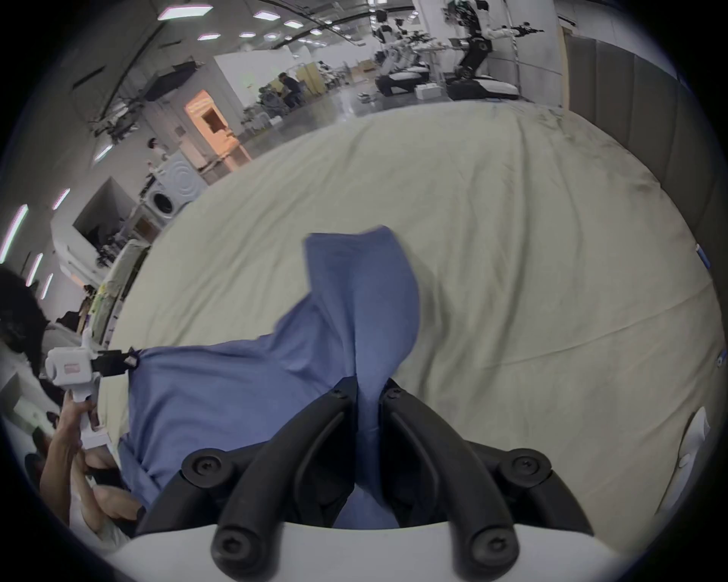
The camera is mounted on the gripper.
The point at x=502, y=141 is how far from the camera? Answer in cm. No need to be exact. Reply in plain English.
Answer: Close to 29 centimetres.
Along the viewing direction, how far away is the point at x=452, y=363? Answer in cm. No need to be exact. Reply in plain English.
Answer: About 15 centimetres.
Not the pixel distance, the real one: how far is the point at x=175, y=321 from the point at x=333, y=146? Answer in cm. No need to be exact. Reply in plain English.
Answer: Around 54 centimetres.
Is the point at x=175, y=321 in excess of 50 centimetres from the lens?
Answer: No.
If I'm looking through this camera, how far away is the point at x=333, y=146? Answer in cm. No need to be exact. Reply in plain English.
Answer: About 47 centimetres from the camera.
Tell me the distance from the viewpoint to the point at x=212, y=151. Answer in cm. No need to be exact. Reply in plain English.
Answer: Close to 497 centimetres.
